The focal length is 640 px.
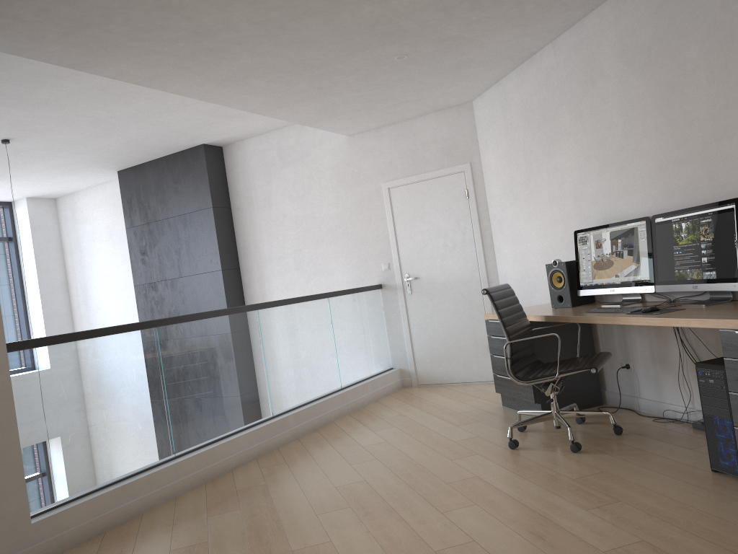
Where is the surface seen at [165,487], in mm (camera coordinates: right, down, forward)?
(-1232, 1271, 3868)

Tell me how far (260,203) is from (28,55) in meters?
3.87

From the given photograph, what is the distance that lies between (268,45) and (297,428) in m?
2.84

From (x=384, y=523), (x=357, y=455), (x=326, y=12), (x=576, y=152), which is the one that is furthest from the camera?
(x=576, y=152)

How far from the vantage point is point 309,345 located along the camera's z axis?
18.1 ft

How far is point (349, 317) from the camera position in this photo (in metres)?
6.13

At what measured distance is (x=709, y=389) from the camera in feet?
9.74

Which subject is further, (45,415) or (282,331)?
(282,331)

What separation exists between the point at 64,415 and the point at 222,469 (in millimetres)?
1184

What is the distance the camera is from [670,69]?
3668mm

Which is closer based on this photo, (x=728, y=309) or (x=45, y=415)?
(x=728, y=309)

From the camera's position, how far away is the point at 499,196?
19.2 feet

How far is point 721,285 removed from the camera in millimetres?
3290

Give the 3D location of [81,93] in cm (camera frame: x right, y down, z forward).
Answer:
(-235, -149, 521)

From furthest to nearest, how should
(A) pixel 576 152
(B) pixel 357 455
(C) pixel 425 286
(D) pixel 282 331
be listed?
1. (C) pixel 425 286
2. (D) pixel 282 331
3. (A) pixel 576 152
4. (B) pixel 357 455

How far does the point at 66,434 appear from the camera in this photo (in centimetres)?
348

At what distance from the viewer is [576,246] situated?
4.50m

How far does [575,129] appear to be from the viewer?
4.61m

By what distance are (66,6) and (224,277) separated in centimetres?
446

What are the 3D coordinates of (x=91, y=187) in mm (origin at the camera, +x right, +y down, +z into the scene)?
(-3840, -1244, 8858)

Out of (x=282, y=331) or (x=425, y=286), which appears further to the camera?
(x=425, y=286)

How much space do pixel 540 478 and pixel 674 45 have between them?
2515mm

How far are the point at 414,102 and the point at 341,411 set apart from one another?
9.38ft
